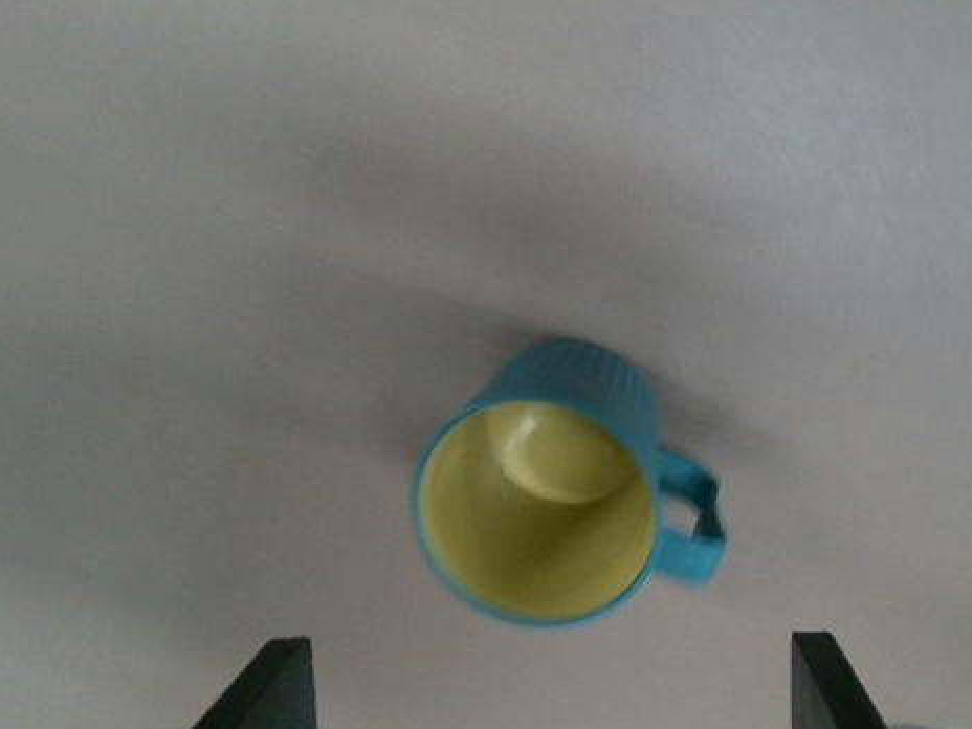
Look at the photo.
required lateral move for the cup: left
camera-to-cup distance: 34.9 cm
